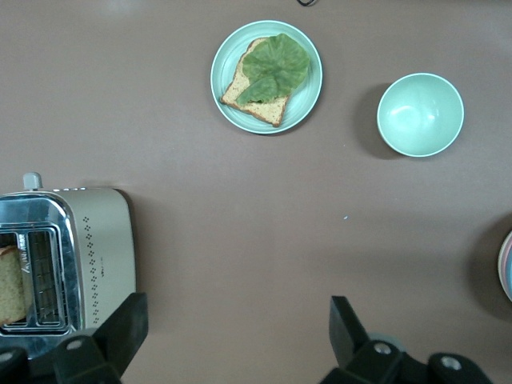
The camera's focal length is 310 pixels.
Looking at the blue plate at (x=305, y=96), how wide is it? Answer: Approximately 19.8 centimetres
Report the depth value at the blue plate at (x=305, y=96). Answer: Approximately 55.2 centimetres
